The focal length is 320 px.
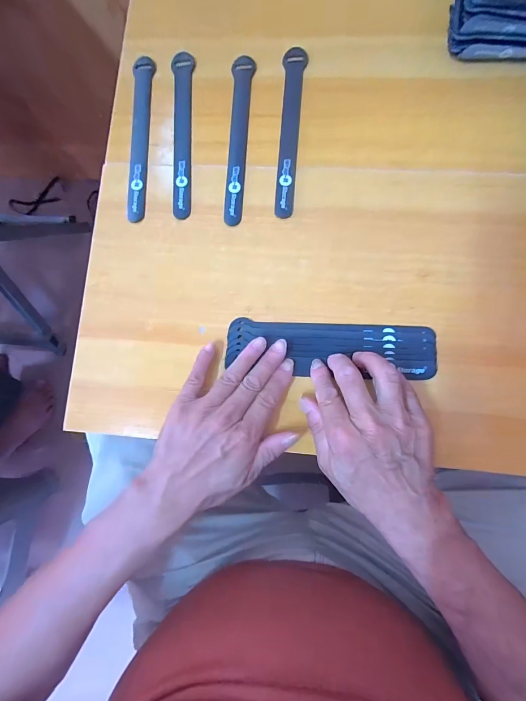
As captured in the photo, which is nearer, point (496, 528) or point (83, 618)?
point (83, 618)

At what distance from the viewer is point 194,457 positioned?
280 millimetres

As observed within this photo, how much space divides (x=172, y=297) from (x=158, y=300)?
1.5cm

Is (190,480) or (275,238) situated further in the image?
(275,238)

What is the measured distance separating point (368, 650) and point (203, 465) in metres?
0.191

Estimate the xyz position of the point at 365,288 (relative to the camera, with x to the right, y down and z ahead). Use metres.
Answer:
(0.104, -0.063, 0.329)

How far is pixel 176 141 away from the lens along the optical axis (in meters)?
0.366

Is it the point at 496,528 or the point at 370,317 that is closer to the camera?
the point at 370,317

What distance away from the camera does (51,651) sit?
0.245 m

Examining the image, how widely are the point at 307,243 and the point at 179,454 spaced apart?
0.243 metres

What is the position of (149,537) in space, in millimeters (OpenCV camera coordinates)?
(-94, 154, 267)

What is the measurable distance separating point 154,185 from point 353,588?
0.458 meters

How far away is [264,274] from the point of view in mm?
342

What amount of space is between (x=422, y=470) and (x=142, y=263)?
1.101 ft

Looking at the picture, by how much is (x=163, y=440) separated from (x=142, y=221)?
238 mm

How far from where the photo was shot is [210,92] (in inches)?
14.66

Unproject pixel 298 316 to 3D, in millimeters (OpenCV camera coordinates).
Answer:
(37, -35, 333)

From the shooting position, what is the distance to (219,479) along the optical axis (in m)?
0.281

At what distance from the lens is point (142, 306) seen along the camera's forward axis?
0.345m

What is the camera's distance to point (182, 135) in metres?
0.368

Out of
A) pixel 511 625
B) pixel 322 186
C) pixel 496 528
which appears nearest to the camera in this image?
pixel 511 625

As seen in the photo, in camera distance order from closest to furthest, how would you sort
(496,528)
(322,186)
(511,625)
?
1. (511,625)
2. (322,186)
3. (496,528)

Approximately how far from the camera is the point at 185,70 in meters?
0.375
